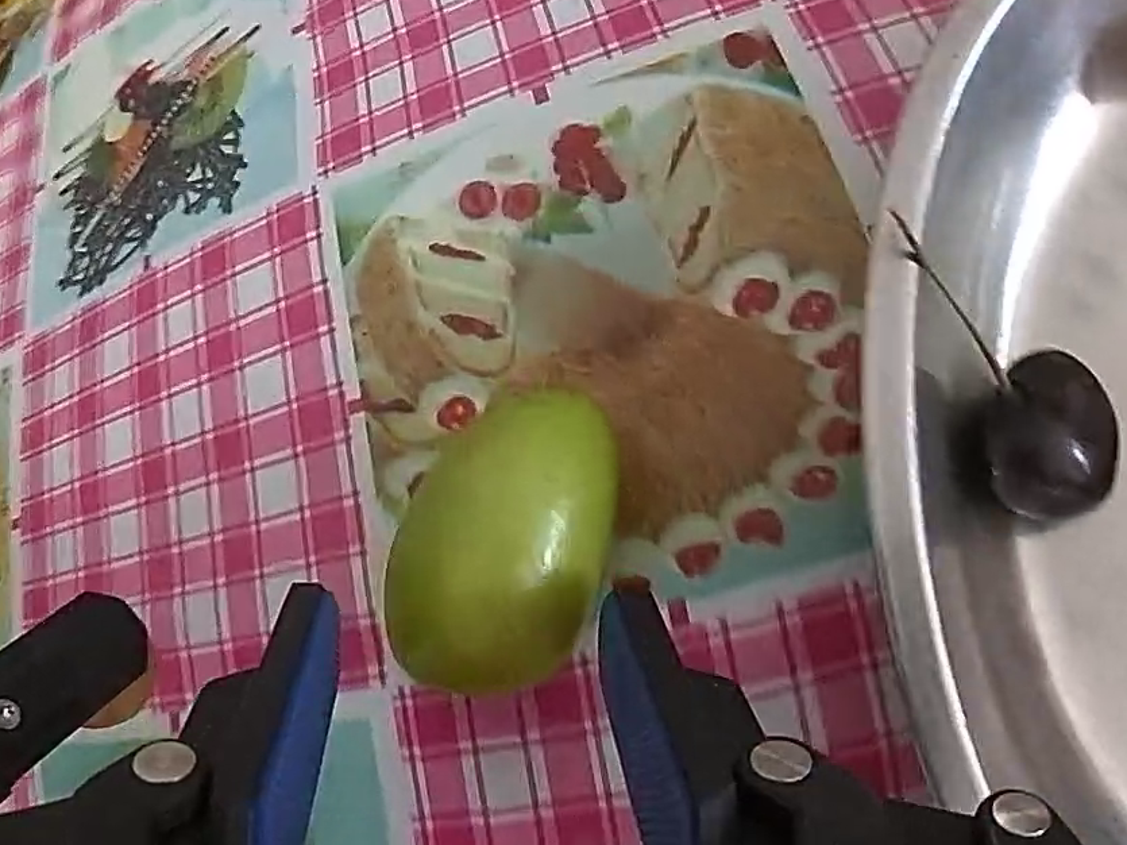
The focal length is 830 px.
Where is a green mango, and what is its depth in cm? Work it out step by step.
Pixel: (504, 543)
Endpoints: (467, 695), (538, 388)
Size in the image = √((538 − 467)² + (695 − 388)²) = 315 px
Physical size ≈ 5.3 cm
Distance from the camera = focal length × physical size / size in the image = 830 × 5.3 / 315 = 14.0 cm
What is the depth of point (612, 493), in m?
0.138
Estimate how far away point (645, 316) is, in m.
0.162
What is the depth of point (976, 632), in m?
0.104
